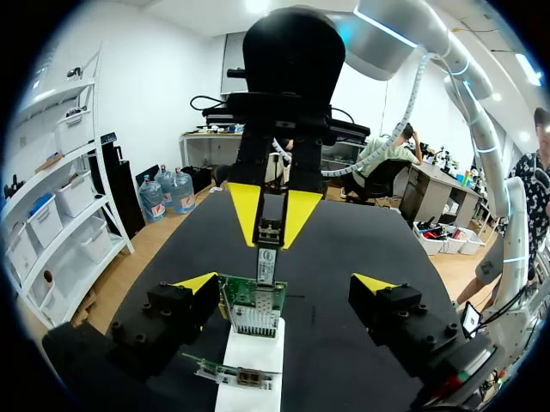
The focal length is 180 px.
Let me know the depth of the network port seen at (x=262, y=296). Give it in cm. A rough figure will do. Return JSON.

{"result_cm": 15}

Of the spot at (x=390, y=119) and the spot at (x=230, y=159), which lies nearer to the camera? Return JSON.

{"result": "spot at (x=390, y=119)"}

What distance is there between the optical module seen at (x=267, y=260) and the network port seen at (x=262, y=296) in cm? A rough figure will do. Return JSON.

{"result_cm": 5}

